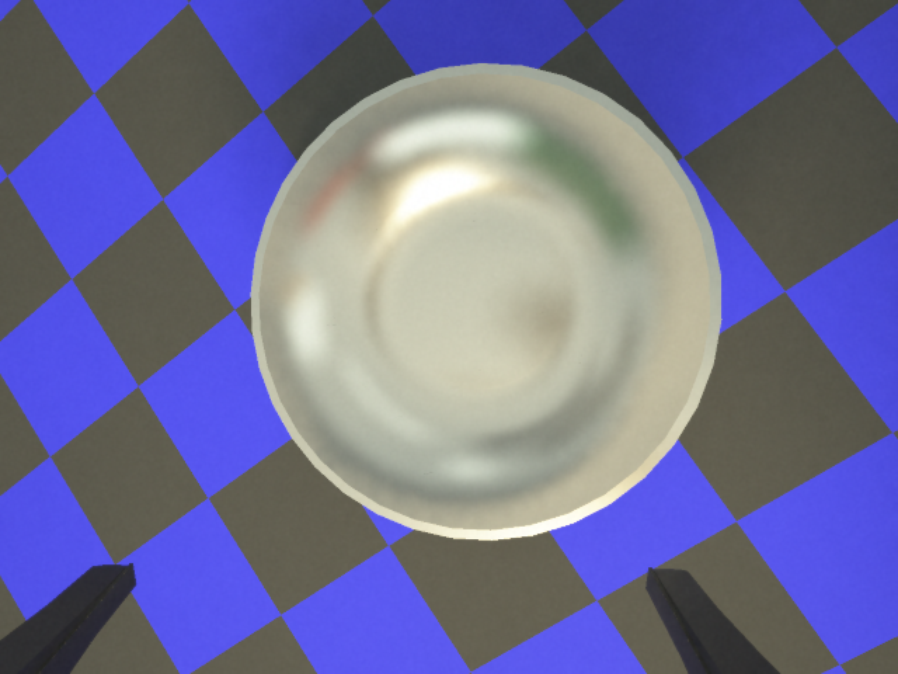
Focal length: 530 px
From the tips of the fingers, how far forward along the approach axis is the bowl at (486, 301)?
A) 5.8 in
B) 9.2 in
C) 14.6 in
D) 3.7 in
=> D) 3.7 in
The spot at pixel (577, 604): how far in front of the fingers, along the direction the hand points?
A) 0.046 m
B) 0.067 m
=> B) 0.067 m
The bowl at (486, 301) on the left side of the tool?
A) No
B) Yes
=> A) No
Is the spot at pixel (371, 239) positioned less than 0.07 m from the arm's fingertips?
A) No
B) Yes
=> A) No
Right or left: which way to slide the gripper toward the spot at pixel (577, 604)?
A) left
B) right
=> B) right
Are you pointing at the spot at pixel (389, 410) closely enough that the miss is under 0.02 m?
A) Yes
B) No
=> A) Yes
